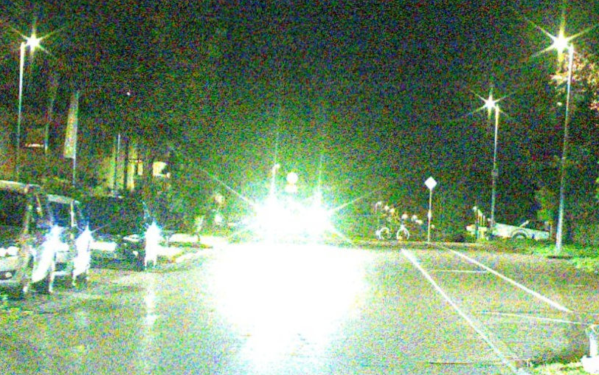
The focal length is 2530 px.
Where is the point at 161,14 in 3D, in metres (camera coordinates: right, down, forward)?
(-3.34, -4.19, 61.91)

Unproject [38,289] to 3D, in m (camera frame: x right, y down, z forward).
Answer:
(-3.59, 1.40, 34.98)

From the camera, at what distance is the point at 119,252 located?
5022cm

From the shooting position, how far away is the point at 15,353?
2447 cm

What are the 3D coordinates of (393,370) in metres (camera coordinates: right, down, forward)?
(0.87, 1.69, 23.49)

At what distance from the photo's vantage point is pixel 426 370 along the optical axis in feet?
76.8

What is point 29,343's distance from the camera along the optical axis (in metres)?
25.5

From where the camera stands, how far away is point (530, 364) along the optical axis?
2428 centimetres

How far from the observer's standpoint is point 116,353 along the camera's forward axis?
24.9 metres

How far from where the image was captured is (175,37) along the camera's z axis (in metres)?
59.1

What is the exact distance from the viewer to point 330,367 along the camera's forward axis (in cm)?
2367

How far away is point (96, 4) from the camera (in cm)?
6075
